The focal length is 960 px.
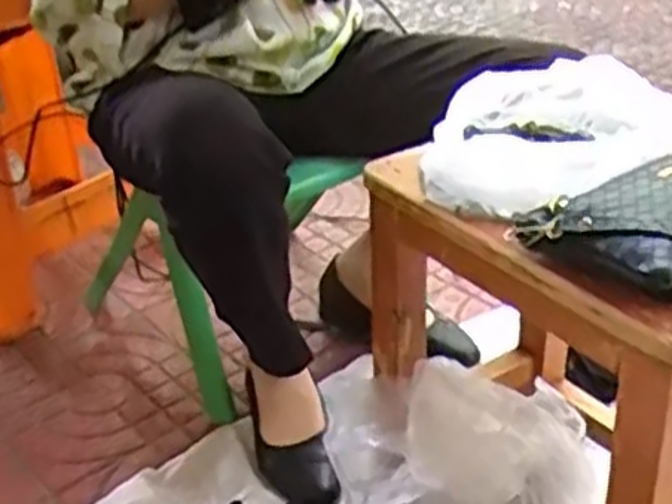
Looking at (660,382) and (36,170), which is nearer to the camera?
(660,382)

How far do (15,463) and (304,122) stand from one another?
504 mm

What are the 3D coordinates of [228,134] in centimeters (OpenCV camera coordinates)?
(-8.7, -9.5, 77.3)

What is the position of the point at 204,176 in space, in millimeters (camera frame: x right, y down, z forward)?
(-110, -64, 800)

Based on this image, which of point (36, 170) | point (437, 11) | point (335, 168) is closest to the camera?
point (335, 168)

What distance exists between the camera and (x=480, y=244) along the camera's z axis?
688mm

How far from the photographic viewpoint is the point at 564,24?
2103mm

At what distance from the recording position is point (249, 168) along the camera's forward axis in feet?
2.66

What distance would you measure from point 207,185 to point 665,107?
14.51 inches

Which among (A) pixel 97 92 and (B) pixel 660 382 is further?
(A) pixel 97 92

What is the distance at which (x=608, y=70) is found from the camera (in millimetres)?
769

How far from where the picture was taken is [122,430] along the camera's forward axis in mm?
1096

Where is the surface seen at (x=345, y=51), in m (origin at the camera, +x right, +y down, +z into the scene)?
(0.010, -0.223, 1.073)

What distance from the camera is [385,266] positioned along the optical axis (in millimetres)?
800

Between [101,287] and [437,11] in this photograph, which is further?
[437,11]

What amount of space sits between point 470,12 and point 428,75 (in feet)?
3.89

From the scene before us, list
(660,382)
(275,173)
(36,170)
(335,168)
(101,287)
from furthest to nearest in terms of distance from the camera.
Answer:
(36,170)
(101,287)
(335,168)
(275,173)
(660,382)

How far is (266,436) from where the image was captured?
1015mm

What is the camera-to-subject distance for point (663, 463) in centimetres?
61.3

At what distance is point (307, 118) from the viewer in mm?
1081

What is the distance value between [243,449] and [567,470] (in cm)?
38.8

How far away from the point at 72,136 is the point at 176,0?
1.907 feet

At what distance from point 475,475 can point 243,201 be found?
0.991ft
